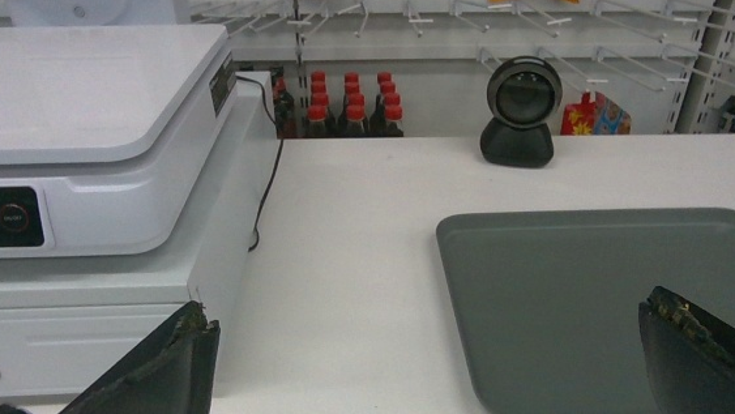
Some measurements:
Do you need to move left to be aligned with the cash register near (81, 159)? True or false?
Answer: true
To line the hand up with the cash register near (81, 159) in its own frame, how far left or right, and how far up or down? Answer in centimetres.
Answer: left by 16.9 centimetres, down by 5.8 centimetres
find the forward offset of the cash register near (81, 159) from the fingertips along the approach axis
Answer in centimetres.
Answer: 18.2 centimetres
